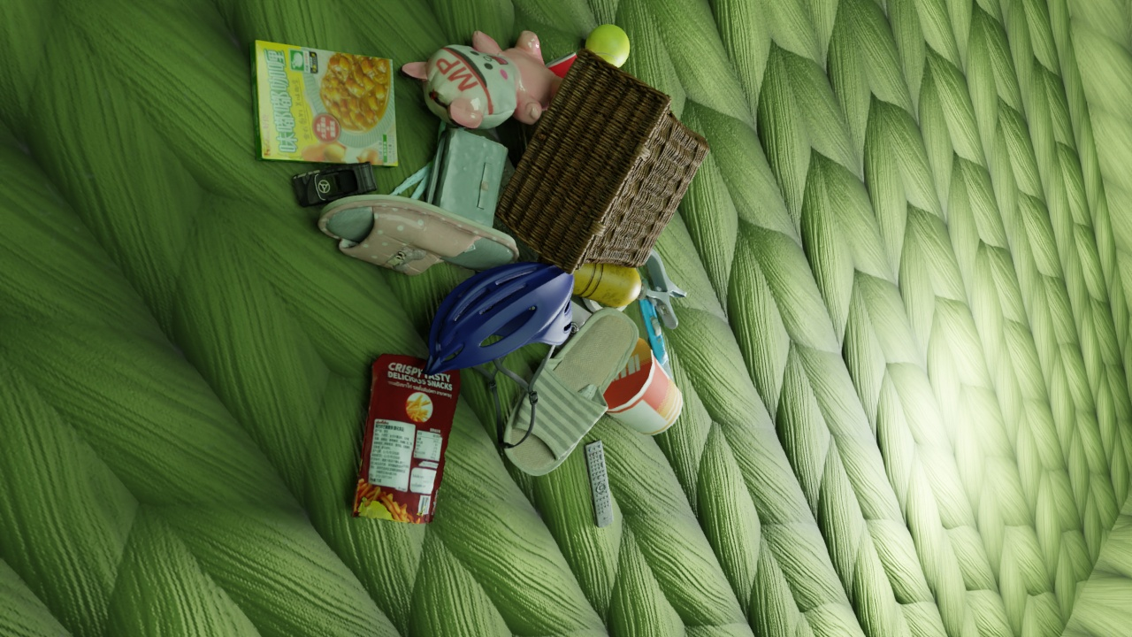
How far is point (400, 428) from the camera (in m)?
0.995
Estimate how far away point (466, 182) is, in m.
1.033
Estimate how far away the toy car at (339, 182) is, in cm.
95.0
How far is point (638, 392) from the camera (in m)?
1.171
